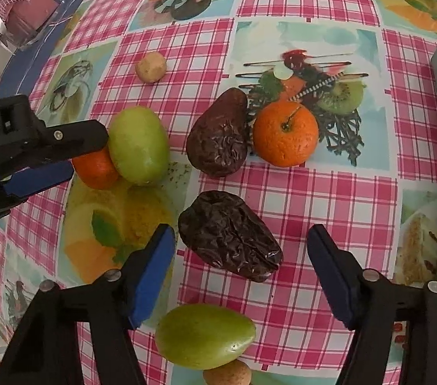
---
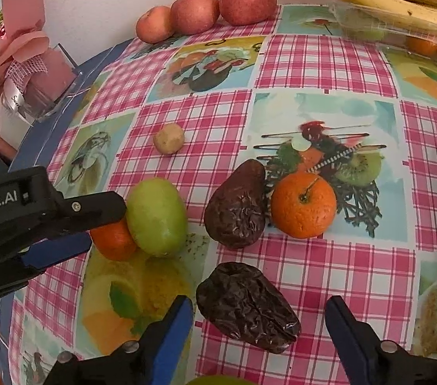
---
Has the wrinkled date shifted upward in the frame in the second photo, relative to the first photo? No.
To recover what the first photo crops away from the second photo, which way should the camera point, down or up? Up.
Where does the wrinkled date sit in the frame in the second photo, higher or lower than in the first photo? Lower.
